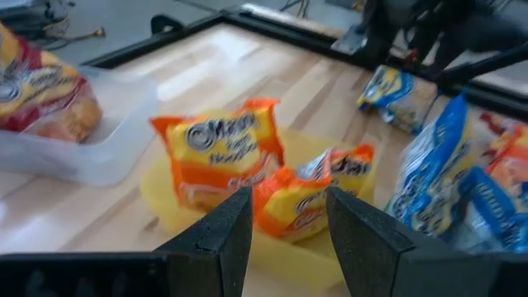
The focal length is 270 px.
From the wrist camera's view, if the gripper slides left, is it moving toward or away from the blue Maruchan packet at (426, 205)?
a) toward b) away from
b) away from

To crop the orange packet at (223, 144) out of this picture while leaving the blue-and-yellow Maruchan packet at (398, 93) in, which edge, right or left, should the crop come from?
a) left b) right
a) left

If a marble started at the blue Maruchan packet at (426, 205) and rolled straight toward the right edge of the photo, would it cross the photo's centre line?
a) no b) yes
a) no

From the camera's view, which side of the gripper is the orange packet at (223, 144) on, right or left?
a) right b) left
b) left

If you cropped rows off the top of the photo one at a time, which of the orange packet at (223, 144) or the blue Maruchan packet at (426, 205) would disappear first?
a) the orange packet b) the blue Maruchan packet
a) the orange packet

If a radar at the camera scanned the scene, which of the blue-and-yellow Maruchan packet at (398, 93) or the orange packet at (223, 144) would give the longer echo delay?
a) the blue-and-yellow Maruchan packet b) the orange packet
a) the blue-and-yellow Maruchan packet

